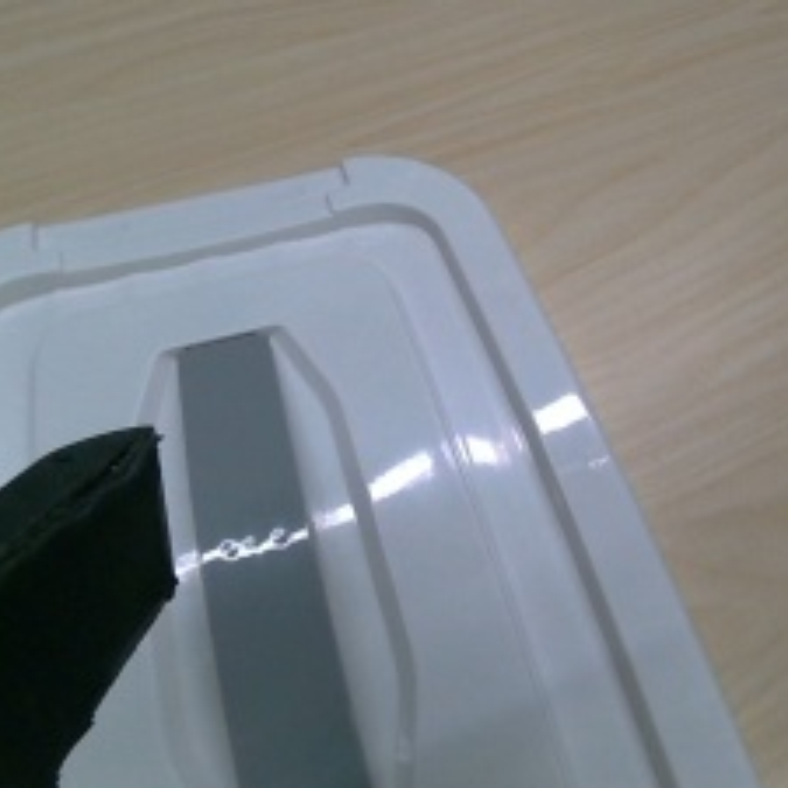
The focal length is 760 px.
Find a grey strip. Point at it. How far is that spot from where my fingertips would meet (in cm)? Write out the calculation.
Where the fingertips would meet: pixel (520, 471), depth ≈ 11.4 cm
Grey strip: pixel (288, 709), depth ≈ 16.6 cm
Ahead = object depth - fingertip depth = 16.6 - 11.4 = 5.2 cm
Right of the fingertips ≈ -4.6 cm
Down from the fingertips ≈ 5.6 cm
Total distance = √(ahead² + right² + down²) = √(5.2² + (-4.6)² + 5.6²) = 8.9 cm
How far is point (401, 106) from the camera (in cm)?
26.9
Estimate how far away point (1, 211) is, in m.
0.240
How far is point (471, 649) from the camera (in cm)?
17.4
